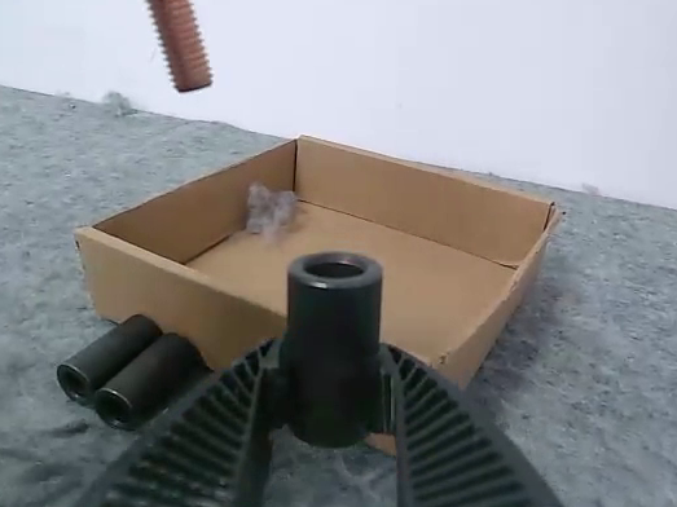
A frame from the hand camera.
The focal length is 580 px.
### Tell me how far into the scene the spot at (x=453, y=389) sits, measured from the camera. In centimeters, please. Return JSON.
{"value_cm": 10.6}

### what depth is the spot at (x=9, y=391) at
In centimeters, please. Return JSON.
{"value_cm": 21.7}

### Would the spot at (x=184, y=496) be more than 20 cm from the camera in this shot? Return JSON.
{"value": false}

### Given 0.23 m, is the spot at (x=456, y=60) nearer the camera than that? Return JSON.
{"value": false}

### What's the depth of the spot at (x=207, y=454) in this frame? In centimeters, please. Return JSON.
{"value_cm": 9.1}

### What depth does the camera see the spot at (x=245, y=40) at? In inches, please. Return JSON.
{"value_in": 18.0}

